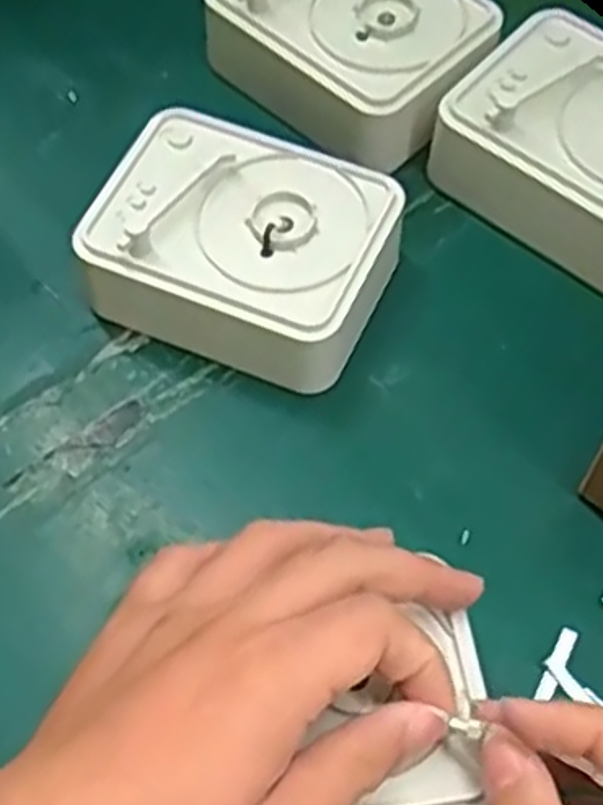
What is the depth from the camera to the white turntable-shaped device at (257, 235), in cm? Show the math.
Edge pixels: (100, 189), (381, 297)
Physical span across the view ≈ 13.6 cm
Span in pixels = √((381 − 100)² + (297 − 189)²) = 301 px
Focal length ≈ 1030 px
Distance = focal length × physical span / span in pixels = 1030 × 13.6 / 301 = 46.5 cm
